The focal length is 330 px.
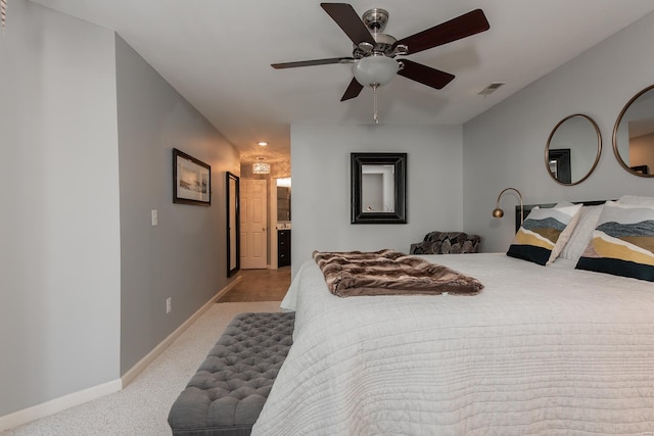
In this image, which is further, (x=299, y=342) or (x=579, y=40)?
(x=579, y=40)

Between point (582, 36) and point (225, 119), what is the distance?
3562 mm

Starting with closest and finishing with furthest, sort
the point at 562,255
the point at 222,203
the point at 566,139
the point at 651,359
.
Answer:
the point at 651,359
the point at 562,255
the point at 566,139
the point at 222,203

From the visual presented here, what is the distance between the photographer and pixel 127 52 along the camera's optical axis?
234cm

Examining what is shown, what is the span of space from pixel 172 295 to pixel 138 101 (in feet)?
5.61

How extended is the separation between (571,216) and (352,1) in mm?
1949

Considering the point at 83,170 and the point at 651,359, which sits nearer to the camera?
the point at 651,359

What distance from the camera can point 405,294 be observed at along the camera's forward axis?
1.31 m

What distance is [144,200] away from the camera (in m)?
2.54

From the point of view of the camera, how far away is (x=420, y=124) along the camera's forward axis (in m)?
4.46

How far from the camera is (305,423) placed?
0.99 m

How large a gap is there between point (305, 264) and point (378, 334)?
1.39 metres

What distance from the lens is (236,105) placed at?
364 cm

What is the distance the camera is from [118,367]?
2170 mm

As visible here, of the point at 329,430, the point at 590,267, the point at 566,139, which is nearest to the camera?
the point at 329,430

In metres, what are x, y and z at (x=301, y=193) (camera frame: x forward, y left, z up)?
(4.42, 0.33, 0.33)

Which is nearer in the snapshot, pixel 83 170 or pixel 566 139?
pixel 83 170

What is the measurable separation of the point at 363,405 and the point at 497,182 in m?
3.36

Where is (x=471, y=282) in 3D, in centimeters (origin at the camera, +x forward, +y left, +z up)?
(136, -59, -26)

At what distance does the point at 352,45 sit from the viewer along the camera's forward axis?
94.8 inches

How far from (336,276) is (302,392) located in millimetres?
546

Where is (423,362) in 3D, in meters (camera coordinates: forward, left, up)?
(1.04, -0.30, -0.46)

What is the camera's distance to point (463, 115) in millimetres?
4121
